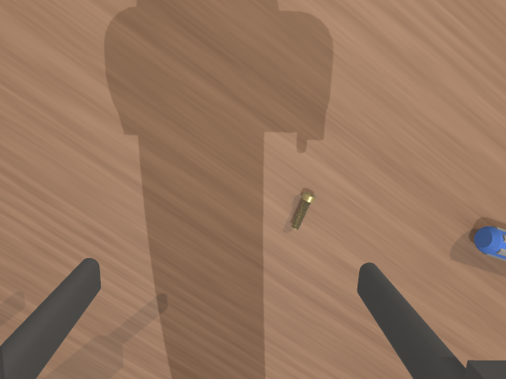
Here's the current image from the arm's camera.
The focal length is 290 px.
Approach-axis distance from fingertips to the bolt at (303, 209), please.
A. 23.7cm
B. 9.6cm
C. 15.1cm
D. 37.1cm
B.
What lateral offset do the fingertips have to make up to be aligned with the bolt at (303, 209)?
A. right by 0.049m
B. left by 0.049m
A.
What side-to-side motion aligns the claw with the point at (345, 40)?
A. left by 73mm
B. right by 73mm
B.
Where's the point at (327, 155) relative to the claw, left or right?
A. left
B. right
B.
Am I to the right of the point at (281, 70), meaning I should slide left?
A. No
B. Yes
A.
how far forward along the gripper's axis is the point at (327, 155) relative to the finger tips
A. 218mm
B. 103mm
B.
